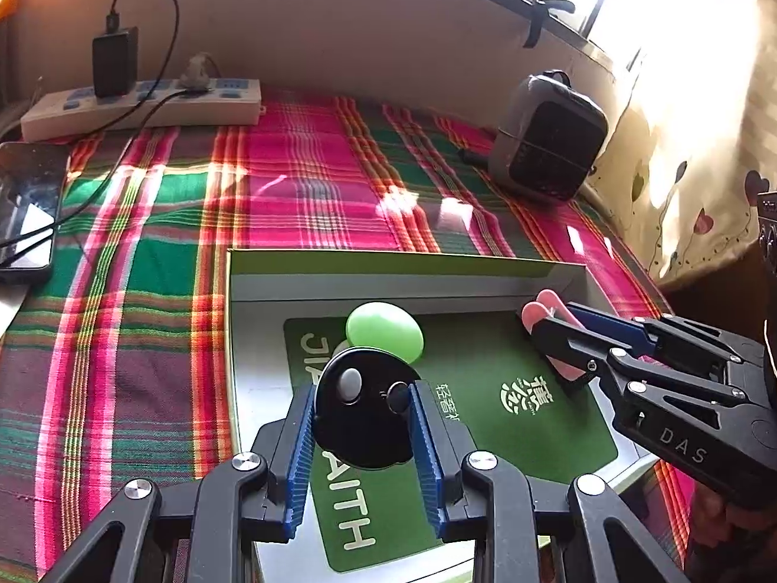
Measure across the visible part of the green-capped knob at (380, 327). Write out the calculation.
Physical size: about 3.4 cm
Opposite edges: (347, 317), (423, 341)
Apparent size = sqrt((423 - 347)^2 + (341 - 317)^2) = 80 px
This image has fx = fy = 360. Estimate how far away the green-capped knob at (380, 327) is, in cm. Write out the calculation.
Distance from the camera = focal length * physical size / apparent size = 360 * 3.4 / 80 = 15.3 cm
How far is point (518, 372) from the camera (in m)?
0.196
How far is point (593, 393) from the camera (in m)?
0.201
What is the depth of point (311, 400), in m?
0.106
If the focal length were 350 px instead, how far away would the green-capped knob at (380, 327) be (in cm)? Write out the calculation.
Distance from the camera = focal length * physical size / apparent size = 350 * 3.4 / 80 = 14.9 cm
